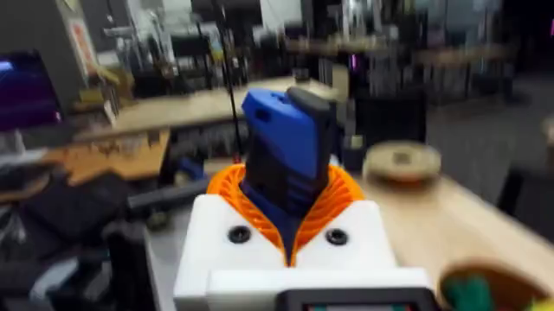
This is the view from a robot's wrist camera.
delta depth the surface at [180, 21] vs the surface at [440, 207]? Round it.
Measured from the camera, the surface at [180, 21] sits behind the surface at [440, 207] by 3.6 metres.

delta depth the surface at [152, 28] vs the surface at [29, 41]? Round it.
Measured from the camera, the surface at [152, 28] sits behind the surface at [29, 41] by 1.3 metres.

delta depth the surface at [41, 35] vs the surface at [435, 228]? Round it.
Measured from the camera, the surface at [41, 35] sits behind the surface at [435, 228] by 2.3 metres.

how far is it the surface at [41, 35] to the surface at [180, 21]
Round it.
The straight-line distance between the surface at [41, 35] and the surface at [180, 21] is 1.7 metres.

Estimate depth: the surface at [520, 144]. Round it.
The distance between the lens and the surface at [520, 144] is 3.3 metres.

